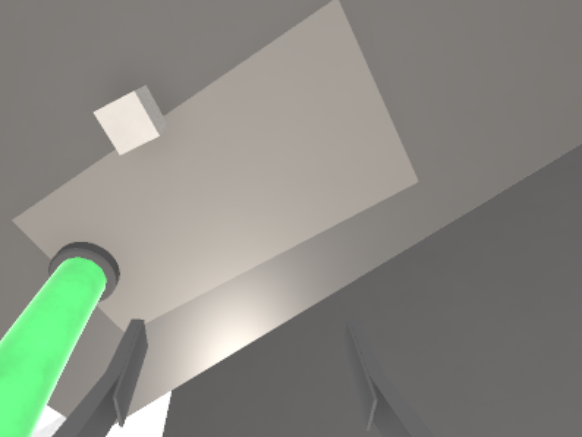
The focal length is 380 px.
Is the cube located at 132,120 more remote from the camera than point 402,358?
no

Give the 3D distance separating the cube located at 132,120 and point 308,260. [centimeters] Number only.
28.6

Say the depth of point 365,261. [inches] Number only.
20.9

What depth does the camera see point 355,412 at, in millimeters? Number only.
576

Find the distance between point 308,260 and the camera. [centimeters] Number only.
52.1

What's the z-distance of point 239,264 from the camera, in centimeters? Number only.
50.9

